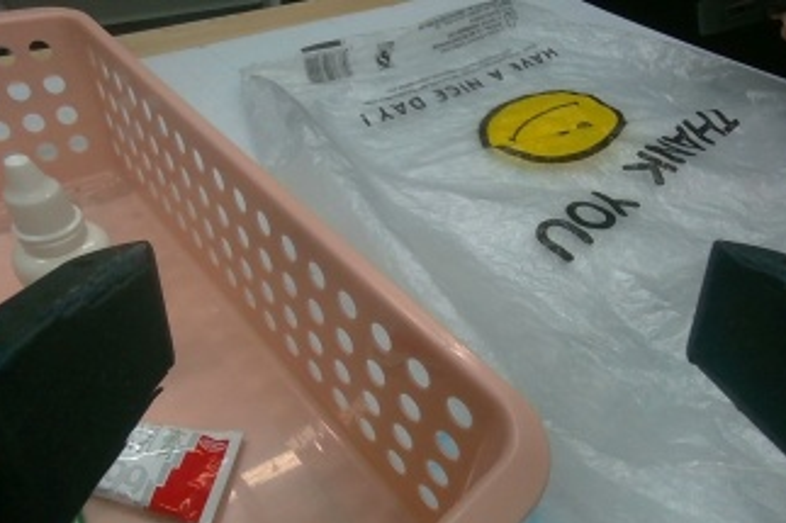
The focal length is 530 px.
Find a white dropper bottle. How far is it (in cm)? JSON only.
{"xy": [45, 225], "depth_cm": 16.4}
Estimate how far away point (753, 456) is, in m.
0.201
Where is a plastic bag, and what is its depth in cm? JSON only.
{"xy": [643, 280], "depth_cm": 26.5}
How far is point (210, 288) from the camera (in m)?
0.238
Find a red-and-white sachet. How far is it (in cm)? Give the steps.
Position in the image: (176, 473)
Edges: (153, 512), (182, 430)
Size in the image = √((182 − 153)² + (512 − 430)²) = 87 px
Real size ≈ 2.7 cm
Depth = focal length × real size ÷ size in the image = 530 × 2.7 ÷ 87 = 16.4 cm
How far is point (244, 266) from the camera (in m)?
0.203
